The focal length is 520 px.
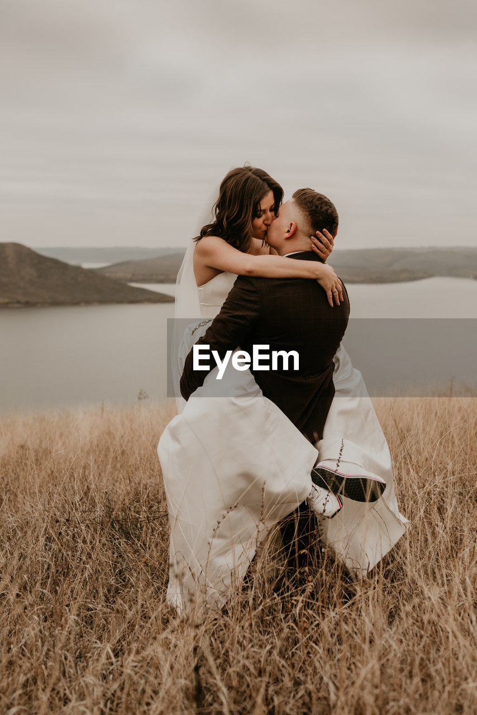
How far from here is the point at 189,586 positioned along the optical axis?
245cm

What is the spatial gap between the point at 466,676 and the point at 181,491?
52.9 inches

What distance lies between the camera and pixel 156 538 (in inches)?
124

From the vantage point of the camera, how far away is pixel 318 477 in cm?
253

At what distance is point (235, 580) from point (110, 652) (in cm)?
64

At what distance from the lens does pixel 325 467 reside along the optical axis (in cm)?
254

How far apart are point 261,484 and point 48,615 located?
1177 mm

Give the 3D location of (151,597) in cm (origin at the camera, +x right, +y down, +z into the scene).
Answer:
(-44, 121, 262)

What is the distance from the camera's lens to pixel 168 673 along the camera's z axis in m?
1.91

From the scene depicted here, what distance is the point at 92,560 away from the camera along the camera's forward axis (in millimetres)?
2877

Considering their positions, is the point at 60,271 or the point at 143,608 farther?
the point at 60,271

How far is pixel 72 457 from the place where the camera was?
183 inches

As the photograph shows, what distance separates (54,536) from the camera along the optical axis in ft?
10.1

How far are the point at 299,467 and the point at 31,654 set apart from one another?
4.60 feet

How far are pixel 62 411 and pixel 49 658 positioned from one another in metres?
6.82

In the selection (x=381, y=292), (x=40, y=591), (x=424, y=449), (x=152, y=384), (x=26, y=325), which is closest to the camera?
(x=40, y=591)

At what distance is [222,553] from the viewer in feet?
8.11

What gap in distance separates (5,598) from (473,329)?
904cm

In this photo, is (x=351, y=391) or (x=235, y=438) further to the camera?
(x=351, y=391)

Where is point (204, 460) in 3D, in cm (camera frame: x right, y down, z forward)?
(-16, 48, 244)

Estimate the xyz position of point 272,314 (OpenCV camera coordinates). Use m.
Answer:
(0.17, -0.21, 2.52)

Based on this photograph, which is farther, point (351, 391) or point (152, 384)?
point (152, 384)

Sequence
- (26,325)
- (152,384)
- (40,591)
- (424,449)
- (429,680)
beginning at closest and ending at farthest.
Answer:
(429,680), (40,591), (424,449), (152,384), (26,325)
